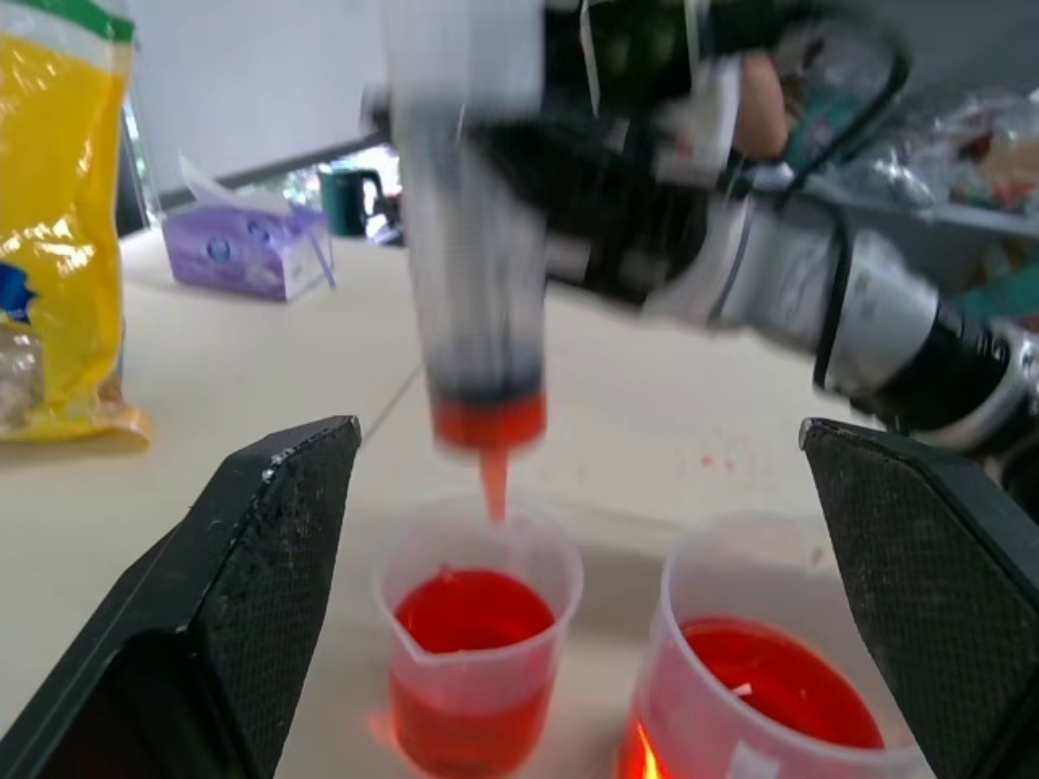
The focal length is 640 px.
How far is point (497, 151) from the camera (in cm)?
15.7
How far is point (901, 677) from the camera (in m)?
0.075
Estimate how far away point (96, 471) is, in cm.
37.4
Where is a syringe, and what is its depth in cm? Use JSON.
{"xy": [466, 57], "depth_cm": 15.0}
